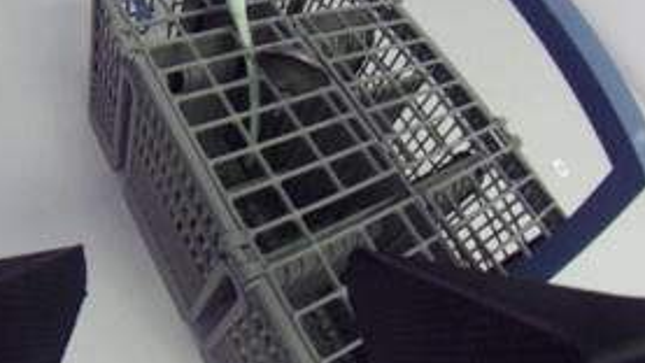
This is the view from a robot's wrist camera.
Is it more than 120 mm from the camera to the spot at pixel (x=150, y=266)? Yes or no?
yes
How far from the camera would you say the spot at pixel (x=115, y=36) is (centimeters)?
20.1 cm
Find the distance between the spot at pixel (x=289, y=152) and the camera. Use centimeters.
20.0 cm
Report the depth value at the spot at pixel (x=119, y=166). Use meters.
0.273 m
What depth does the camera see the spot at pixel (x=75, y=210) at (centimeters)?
27.1 cm
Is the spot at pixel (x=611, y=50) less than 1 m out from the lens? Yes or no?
yes
